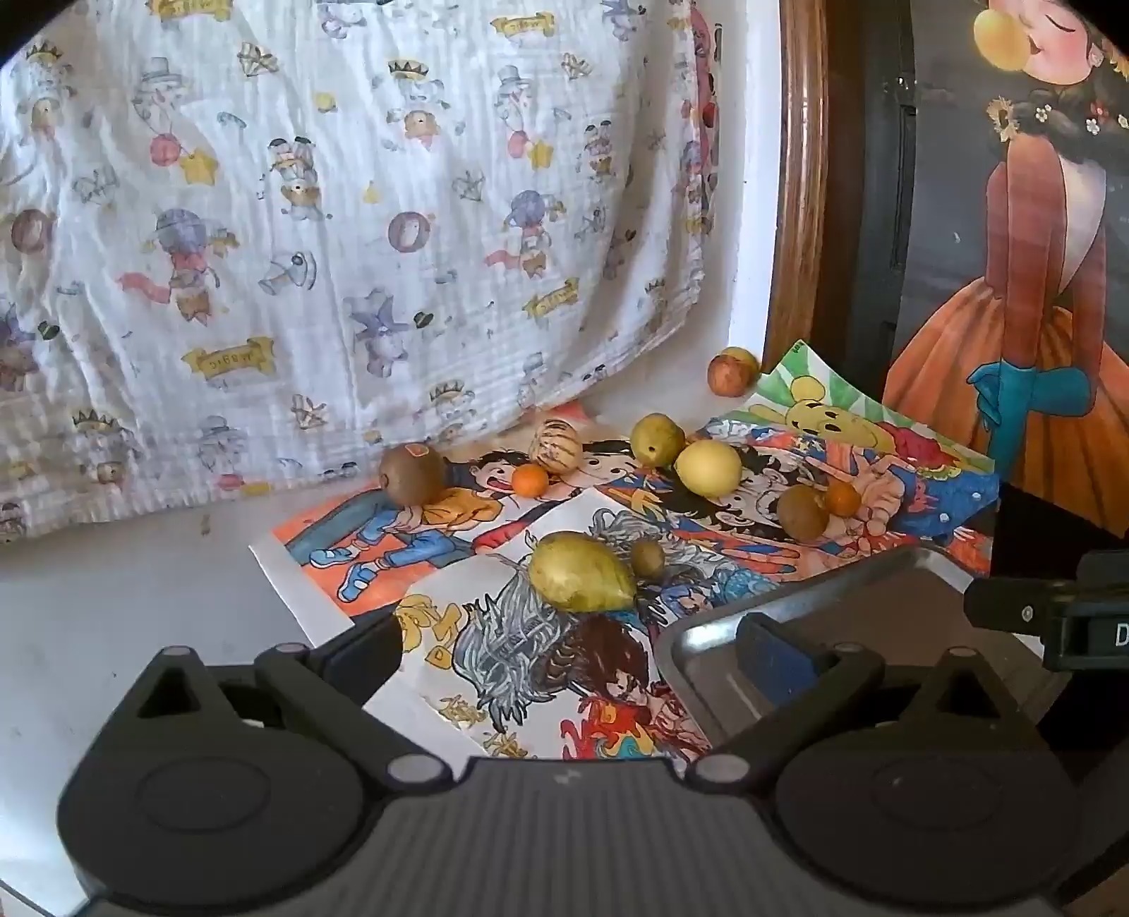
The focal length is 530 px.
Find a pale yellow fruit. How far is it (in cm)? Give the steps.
Position in the image: (707, 466)
Edge pixels: (678, 456), (740, 479)
Size in pixels = √((740 − 678)² + (479 − 456)²) = 66 px
True size ≈ 6.4 cm
Depth = focal length × true size ÷ size in pixels = 530 × 6.4 ÷ 66 = 51.4 cm
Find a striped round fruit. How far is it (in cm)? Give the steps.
Position in the image: (554, 447)
Edge pixels: (549, 471), (565, 421)
Size in pixels = √((565 − 549)² + (471 − 421)²) = 52 px
True size ≈ 5.1 cm
Depth = focal length × true size ÷ size in pixels = 530 × 5.1 ÷ 52 = 52.0 cm
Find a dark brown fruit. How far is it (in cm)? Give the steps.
Position in the image: (413, 472)
Edge pixels: (411, 443), (411, 506)
Size in pixels = 506 − 443 = 63 px
True size ≈ 5.5 cm
Depth = focal length × true size ÷ size in pixels = 530 × 5.5 ÷ 63 = 46.3 cm
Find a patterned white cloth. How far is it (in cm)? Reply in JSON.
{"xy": [303, 237], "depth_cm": 31.9}
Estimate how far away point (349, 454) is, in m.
0.429
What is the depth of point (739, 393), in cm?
74.1
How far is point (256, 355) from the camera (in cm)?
33.4
